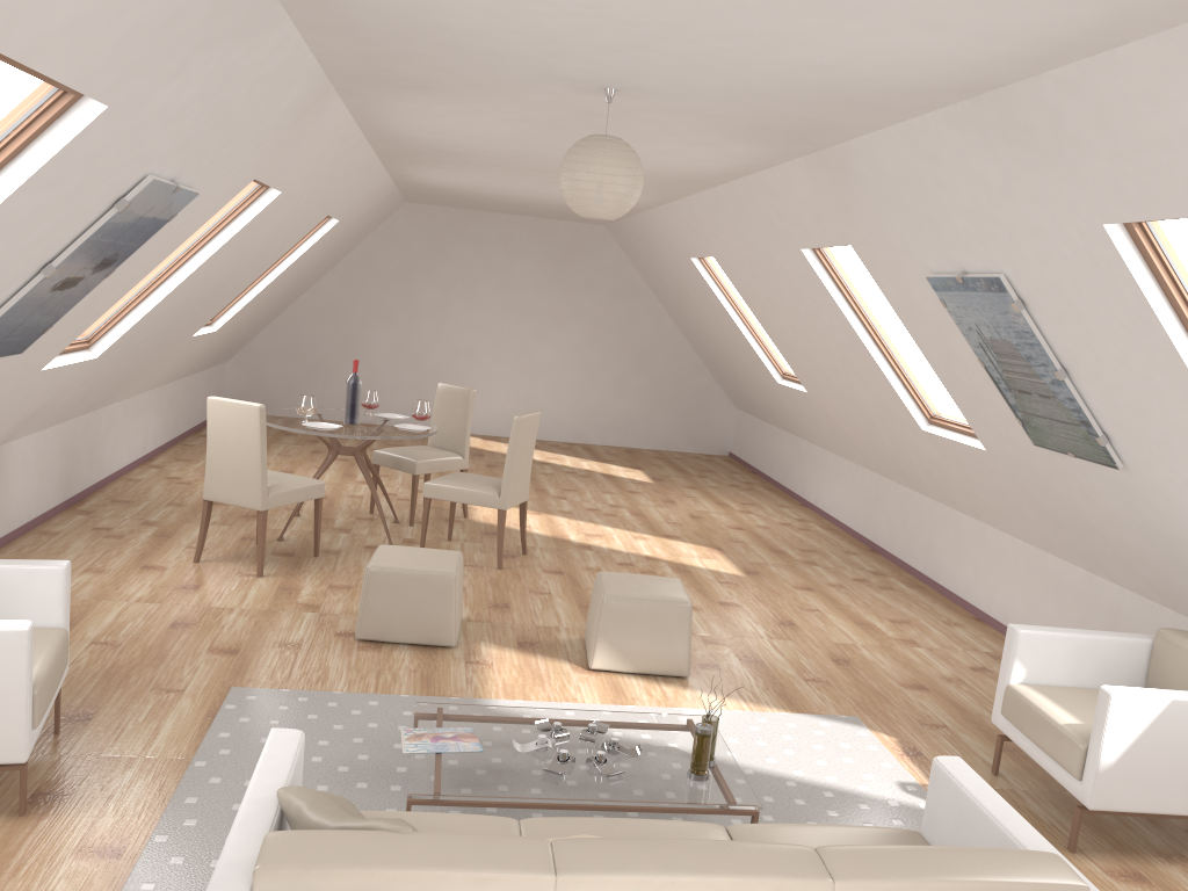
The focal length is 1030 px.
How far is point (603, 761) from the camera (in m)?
3.529
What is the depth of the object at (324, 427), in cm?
660.3
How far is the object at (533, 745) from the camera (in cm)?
365.6
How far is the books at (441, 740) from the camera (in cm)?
364.9
